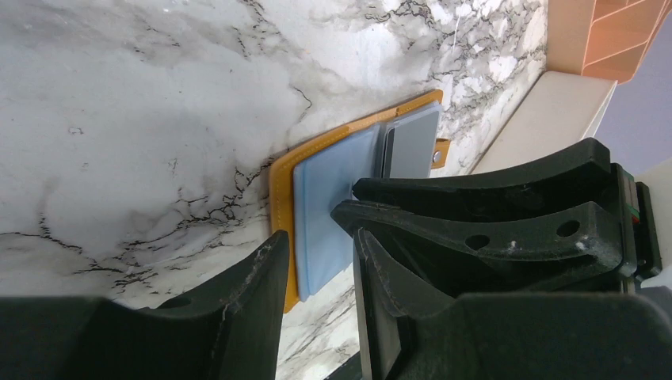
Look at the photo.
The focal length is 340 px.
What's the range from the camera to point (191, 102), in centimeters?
It's roughly 11.9 cm from the lens.
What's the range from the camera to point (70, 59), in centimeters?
It's roughly 9.0 cm from the lens.
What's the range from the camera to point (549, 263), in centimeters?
It's roughly 12.4 cm from the lens.
